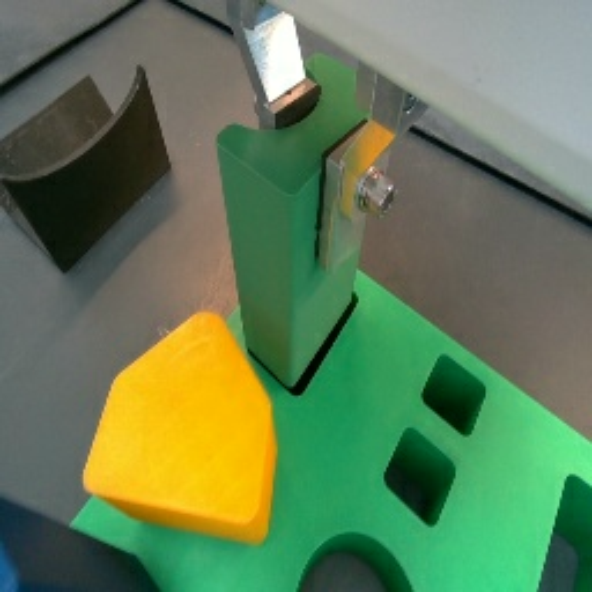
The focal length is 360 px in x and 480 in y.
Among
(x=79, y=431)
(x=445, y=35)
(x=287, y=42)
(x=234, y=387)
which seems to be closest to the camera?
(x=445, y=35)

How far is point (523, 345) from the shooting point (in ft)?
0.840

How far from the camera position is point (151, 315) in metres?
0.276

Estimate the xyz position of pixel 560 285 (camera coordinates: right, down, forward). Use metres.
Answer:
(0.209, -0.007, 0.276)

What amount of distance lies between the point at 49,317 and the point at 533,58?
0.317 metres

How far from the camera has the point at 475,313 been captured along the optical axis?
26.8 cm

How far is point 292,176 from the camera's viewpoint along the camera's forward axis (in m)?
0.116

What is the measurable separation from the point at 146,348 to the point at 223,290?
65 mm

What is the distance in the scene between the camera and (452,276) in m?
0.283

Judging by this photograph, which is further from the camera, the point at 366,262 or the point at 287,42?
the point at 366,262

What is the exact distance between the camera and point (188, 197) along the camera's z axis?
12.91 inches

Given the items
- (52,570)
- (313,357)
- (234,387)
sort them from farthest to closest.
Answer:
(313,357)
(234,387)
(52,570)

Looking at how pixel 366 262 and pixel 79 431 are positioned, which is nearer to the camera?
pixel 79 431

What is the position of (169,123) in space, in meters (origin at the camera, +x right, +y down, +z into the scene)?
(-0.124, -0.136, 0.375)

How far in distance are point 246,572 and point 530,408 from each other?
15.4 cm

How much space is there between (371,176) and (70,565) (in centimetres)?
11.9

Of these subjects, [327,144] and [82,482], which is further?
[82,482]

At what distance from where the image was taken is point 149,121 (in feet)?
1.012

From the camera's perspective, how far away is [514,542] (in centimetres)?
16.1

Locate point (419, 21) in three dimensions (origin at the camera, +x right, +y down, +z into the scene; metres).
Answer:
(0.023, -0.037, 0.064)

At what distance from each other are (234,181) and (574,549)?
236 millimetres

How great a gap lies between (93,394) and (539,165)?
26.8 cm

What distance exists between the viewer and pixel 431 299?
27.4 cm
